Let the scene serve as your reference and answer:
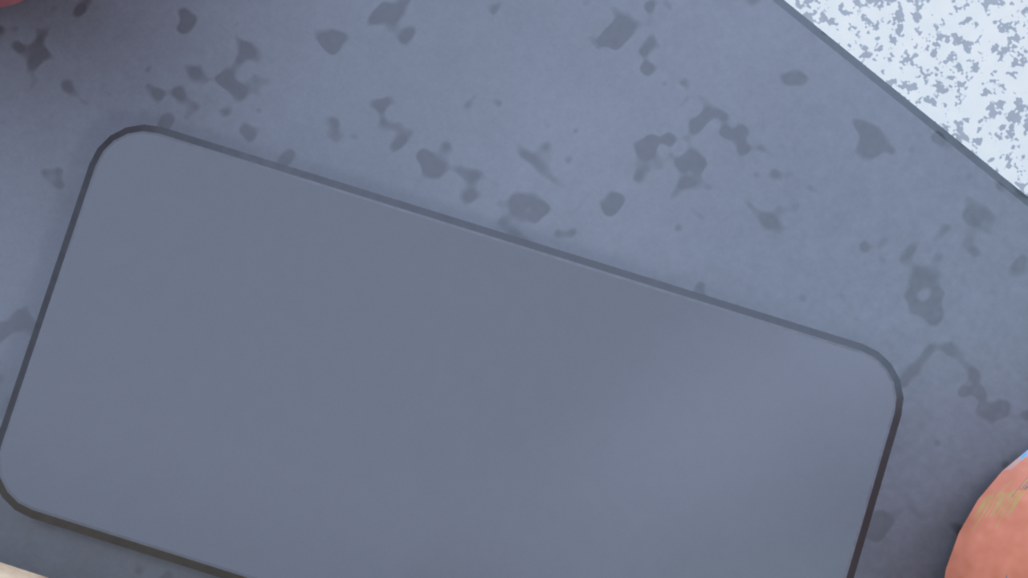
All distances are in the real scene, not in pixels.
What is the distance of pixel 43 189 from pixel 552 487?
0.109 m

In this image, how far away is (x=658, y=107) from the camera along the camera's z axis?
0.446 m

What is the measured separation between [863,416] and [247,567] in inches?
4.47

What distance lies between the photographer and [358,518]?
42.9 cm

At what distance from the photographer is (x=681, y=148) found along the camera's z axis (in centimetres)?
44.6

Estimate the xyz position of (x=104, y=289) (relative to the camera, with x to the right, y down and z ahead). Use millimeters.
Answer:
(-74, 0, 433)

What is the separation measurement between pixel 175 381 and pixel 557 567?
0.076 m

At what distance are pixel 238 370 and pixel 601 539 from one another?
0.072 meters

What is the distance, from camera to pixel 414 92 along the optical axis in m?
0.446

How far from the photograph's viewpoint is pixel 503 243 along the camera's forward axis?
0.435 meters

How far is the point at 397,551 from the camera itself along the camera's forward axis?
42.8 centimetres

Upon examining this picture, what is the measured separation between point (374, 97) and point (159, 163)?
42 mm

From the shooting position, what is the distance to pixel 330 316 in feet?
1.421

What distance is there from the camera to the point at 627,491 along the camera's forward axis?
43.0cm

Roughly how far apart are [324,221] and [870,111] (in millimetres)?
103

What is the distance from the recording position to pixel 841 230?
444mm

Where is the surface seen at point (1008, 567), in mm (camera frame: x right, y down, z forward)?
(78, 44, 378)

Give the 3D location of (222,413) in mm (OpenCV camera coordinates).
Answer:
(-52, 22, 431)
